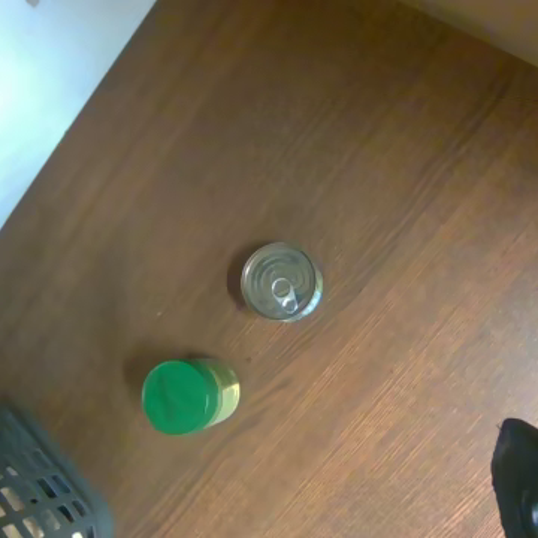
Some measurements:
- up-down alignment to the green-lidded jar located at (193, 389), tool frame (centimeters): down 20.1
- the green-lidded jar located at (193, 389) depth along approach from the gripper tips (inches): 10.6
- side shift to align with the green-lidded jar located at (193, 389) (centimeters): left 4.8
